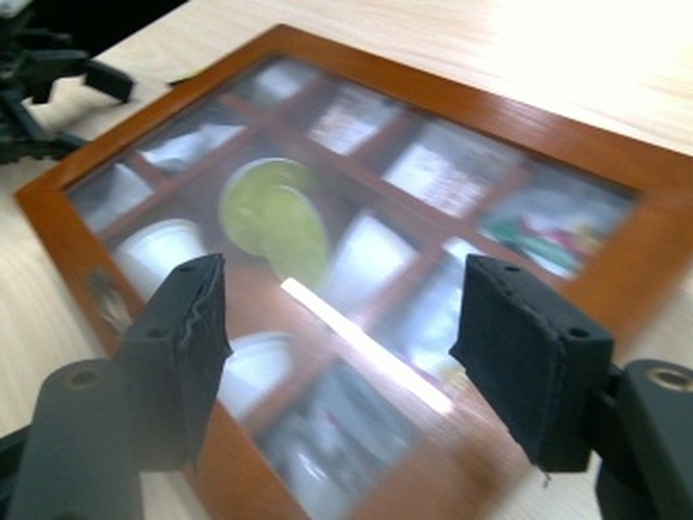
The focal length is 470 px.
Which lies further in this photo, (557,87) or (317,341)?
(557,87)

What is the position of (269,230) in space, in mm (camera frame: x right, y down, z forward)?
(-35, -13, 214)

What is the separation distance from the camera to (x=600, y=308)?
0.514ft

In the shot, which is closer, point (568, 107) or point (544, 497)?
point (544, 497)

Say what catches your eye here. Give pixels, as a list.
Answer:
- glass lid (449,185)

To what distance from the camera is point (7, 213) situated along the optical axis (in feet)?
1.102

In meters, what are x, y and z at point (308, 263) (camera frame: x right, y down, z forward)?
(-0.016, 0.001, 0.197)

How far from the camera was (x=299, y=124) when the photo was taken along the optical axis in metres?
0.255

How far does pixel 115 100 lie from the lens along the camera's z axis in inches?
16.26

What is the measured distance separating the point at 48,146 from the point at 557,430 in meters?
0.351

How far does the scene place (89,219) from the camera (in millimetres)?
228

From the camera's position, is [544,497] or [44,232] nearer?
[544,497]

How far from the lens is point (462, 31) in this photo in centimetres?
36.7

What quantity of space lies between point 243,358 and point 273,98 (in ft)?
0.543

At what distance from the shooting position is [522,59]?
0.333m

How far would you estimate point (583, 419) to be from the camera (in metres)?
0.078

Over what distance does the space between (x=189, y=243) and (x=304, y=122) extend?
9.3cm

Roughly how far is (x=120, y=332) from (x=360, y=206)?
0.113 m
